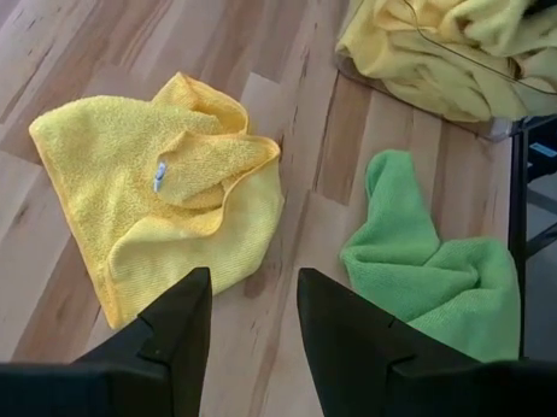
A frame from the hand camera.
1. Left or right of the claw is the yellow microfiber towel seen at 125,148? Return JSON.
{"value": "left"}
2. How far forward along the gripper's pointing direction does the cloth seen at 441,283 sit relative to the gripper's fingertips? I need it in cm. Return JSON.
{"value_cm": 19.0}
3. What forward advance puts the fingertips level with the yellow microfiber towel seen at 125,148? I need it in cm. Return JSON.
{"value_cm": 22.8}
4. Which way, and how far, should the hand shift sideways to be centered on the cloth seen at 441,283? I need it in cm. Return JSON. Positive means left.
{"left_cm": -17.1}
